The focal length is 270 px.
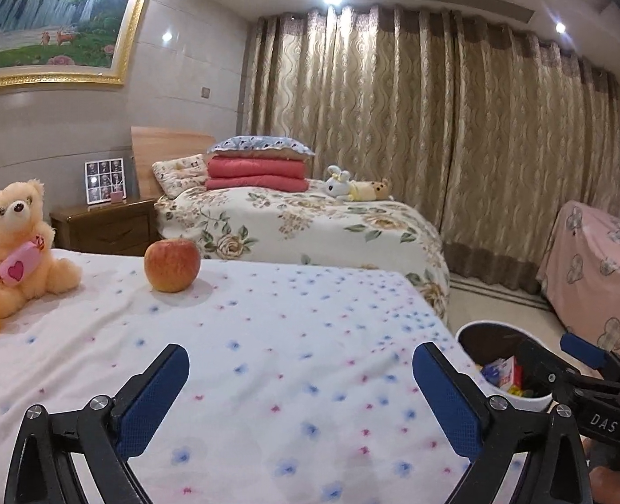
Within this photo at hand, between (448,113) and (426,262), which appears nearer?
(426,262)

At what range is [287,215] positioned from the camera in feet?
3.666

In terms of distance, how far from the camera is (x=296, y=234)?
3.576 ft

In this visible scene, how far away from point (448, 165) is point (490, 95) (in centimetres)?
71.4

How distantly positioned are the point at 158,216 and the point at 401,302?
1.340 meters

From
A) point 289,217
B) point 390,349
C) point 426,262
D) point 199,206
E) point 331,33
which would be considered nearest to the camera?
point 390,349

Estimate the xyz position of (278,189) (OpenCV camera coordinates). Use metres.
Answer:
(-0.167, -0.340, 1.452)

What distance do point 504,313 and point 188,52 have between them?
9.478 ft

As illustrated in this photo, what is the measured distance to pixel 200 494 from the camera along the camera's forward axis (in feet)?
0.380

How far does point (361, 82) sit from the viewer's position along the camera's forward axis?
1.872 metres

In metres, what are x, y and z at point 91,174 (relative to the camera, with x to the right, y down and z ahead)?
(-1.144, -0.432, 1.066)

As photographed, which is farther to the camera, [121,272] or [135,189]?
[135,189]

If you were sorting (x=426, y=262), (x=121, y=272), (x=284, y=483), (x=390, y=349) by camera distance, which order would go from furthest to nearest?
(x=426, y=262), (x=121, y=272), (x=390, y=349), (x=284, y=483)

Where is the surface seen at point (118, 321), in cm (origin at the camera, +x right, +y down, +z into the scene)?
(-24.7, 8.7, 28.4)

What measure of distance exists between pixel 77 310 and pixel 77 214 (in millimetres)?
986

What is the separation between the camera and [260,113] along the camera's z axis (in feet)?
7.203

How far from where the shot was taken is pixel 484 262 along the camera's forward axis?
183.8 cm

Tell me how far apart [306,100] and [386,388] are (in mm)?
2299

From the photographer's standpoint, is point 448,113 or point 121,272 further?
point 448,113

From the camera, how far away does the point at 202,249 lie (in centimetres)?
124.1

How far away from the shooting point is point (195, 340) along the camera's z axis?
0.280 m

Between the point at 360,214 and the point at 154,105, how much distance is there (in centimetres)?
155.8

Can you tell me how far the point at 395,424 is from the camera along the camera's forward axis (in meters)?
0.192
